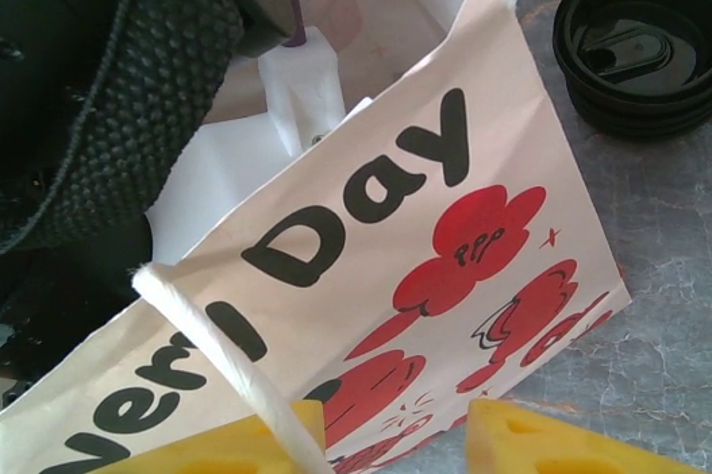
how far in front of the tool tip is the black lid at (650, 35), along the approach
I need it in cm. Round it. Leave out the unit.
Answer:
23
Would you say the end effector should go up or down, in its camera view, to point directly at the black lid at (650, 35)?
Answer:
up
is the black lid at (650, 35) more right than the gripper fingers
Return a boolean.
Answer:
True
